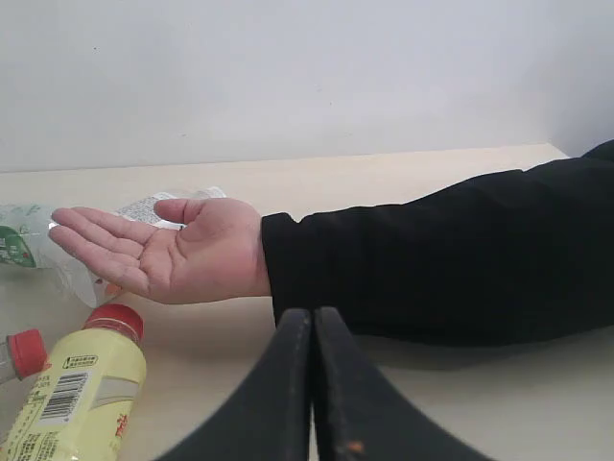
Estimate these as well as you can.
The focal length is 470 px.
Query: At what distance from the camera does pixel (581, 227) appear?
Result: 28.8 cm
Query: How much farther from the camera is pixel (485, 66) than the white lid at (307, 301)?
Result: not in this picture
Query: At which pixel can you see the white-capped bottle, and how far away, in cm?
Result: no white-capped bottle in this image
Query: Where in the image can you see the yellow bottle?
Result: (67, 385)
